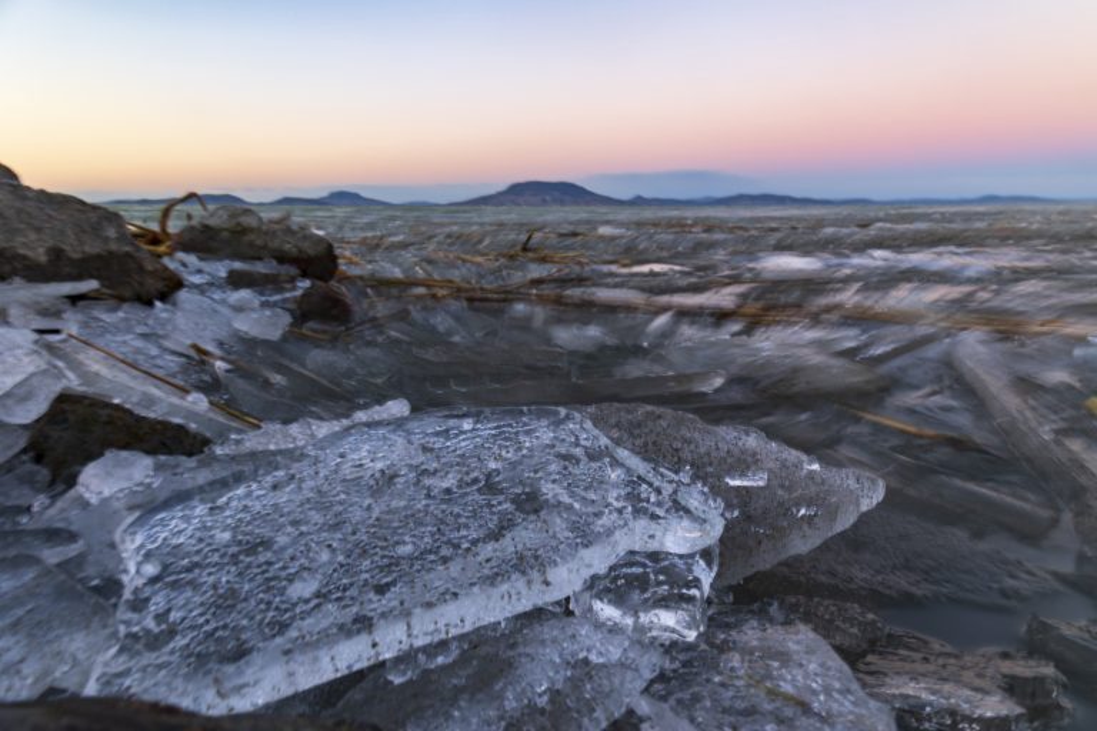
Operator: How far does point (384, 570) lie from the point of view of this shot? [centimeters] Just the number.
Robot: 45.4
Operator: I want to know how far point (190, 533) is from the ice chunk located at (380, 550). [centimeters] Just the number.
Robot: 13.0
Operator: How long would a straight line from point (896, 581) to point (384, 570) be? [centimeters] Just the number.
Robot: 41.6
